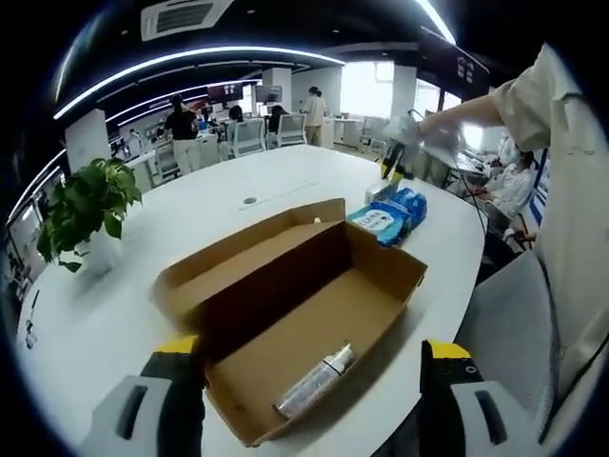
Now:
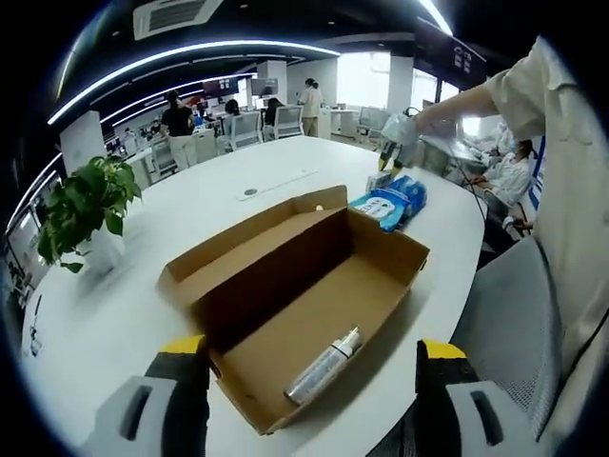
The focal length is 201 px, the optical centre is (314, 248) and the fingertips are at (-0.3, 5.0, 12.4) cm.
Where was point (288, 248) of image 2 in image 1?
[285, 261]
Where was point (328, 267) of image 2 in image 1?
[325, 280]
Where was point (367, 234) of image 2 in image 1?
[364, 249]
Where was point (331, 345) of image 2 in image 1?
[322, 360]
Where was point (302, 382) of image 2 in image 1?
[291, 396]
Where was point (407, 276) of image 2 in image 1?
[404, 292]
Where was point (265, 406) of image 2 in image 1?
[254, 417]
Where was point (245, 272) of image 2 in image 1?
[239, 284]
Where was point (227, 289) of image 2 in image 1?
[221, 300]
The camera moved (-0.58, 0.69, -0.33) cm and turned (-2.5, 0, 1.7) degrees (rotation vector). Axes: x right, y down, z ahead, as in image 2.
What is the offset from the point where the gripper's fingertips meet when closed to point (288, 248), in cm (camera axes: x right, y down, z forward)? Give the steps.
Same point in image 1: (285, 261)
Lens distortion: small
Without the rotation = (285, 261) rotated by (2.5, 0, -1.7) degrees = (285, 253)
Parallax in y = 253 - 248 = 5 px, too small to triangulate
Depth ~ 26.8 cm
Right of the camera = (x - centre x) * depth / focal length = (288 - 314) * 26.8 / 201 = -3.5 cm
Down from the camera = (y - centre y) * depth / focal length = (248 - 248) * 26.8 / 201 = 0.0 cm
From the fingertips = (right, down, depth) - fingertips = (-3.5, 0.0, 26.8) - (-0.3, 5.0, 12.4) = (-3.2, -5.0, 14.4) cm
Would closing now pinch that exact spot? no
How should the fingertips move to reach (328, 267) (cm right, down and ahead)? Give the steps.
Same point in image 1: (325, 280)
Lens distortion: small
Without the rotation = (325, 280) rotated by (2.5, 0, -1.7) degrees = (326, 271)
Parallax in y = 271 - 267 = 4 px, too small to triangulate
Depth ~ 34.4 cm
Right of the camera = (x - centre x) * depth / focal length = (328 - 314) * 34.4 / 201 = 2.4 cm
Down from the camera = (y - centre y) * depth / focal length = (267 - 248) * 34.4 / 201 = 3.3 cm
From the fingertips = (right, down, depth) - fingertips = (2.4, 3.3, 34.4) - (-0.3, 5.0, 12.4) = (2.7, -1.7, 22.0) cm
Would closing now pinch that exact spot? no
